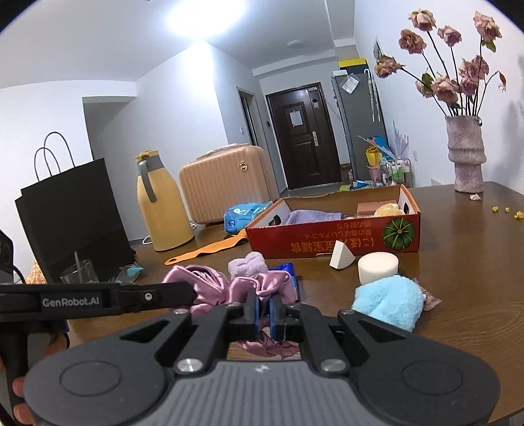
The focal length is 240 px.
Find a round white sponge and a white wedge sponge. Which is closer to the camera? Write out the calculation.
Round white sponge: at (378, 267), depth ≈ 30.4 cm
White wedge sponge: at (341, 257), depth ≈ 37.7 cm
Depths: 30.4 < 37.7
Answer: round white sponge
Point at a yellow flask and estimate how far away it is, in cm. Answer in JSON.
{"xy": [162, 209], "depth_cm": 67.9}
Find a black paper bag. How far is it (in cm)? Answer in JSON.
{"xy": [72, 216], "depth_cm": 44.6}
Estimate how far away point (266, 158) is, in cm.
82.9
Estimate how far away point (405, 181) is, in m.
1.909
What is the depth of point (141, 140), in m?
3.216
